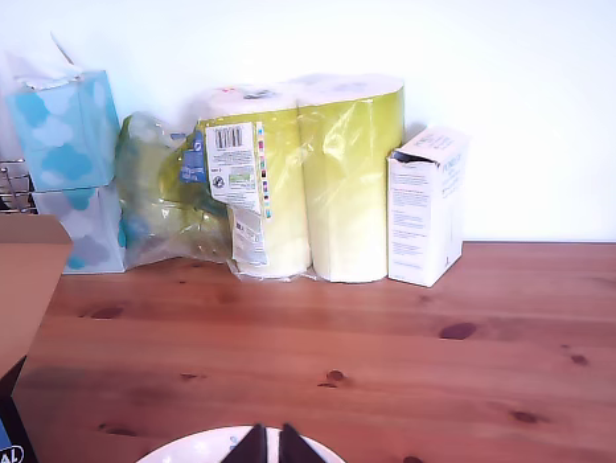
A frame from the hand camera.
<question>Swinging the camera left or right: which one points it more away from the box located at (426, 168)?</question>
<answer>left</answer>
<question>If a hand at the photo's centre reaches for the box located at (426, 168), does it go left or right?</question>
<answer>right</answer>
